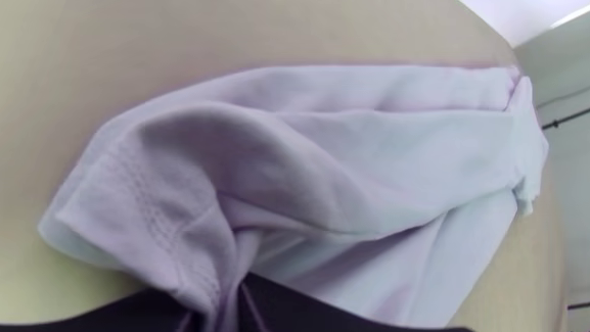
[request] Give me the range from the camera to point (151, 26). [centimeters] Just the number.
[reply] 13.9
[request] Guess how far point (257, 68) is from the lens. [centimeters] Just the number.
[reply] 16.2
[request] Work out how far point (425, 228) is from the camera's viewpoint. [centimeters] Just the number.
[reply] 21.5
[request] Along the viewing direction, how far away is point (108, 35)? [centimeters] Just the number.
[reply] 12.5
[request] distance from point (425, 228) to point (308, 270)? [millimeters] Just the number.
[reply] 102
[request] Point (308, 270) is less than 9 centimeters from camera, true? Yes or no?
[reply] no
